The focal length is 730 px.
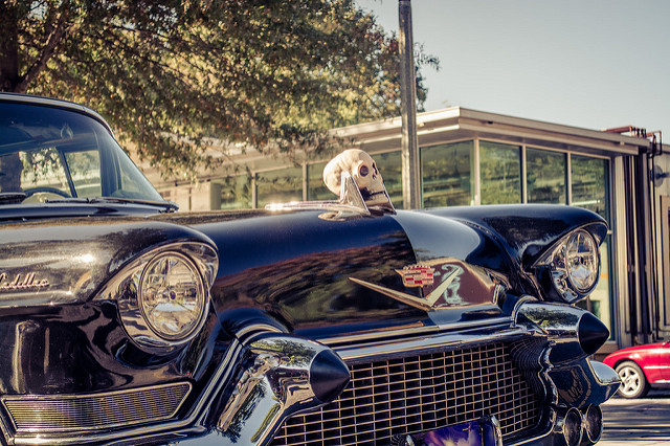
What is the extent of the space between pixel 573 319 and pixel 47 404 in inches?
72.1

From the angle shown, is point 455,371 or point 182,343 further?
point 455,371

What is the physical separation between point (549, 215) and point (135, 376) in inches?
76.0

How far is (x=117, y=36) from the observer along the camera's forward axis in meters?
10.3

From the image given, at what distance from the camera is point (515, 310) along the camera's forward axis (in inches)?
106

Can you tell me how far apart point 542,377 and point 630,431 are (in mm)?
5359

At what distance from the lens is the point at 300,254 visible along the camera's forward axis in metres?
2.27

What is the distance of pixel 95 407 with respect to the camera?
180 cm

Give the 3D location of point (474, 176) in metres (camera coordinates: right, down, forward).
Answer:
(2.62, -0.87, 13.70)

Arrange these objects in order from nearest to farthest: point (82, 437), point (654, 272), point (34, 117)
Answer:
point (82, 437) → point (34, 117) → point (654, 272)

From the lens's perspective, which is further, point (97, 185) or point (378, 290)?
point (97, 185)

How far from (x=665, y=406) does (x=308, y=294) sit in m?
9.27

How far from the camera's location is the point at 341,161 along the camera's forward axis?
2.95 metres

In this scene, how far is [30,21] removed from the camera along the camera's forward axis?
978cm

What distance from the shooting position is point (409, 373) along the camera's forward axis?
7.47ft

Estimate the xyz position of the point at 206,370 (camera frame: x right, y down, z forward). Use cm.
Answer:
(-34, 39, 194)

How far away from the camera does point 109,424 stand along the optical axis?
5.93ft

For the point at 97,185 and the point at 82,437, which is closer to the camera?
the point at 82,437

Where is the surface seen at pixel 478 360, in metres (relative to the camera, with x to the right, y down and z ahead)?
(0.49, 0.47, 2.49)

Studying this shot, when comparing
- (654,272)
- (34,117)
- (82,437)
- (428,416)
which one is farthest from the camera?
(654,272)

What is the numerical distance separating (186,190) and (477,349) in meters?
16.9

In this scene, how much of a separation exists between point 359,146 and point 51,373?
12.9 metres

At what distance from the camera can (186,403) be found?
192 centimetres
